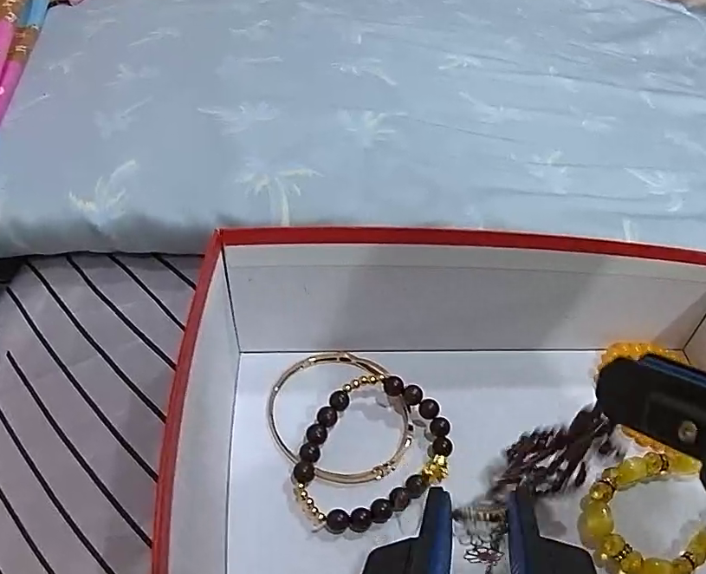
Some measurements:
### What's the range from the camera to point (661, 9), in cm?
74.4

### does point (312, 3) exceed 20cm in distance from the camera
Yes.

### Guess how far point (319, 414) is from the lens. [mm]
193

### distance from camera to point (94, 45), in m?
0.404

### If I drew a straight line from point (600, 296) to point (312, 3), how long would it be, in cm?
44.5

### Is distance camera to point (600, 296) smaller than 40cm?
Yes.

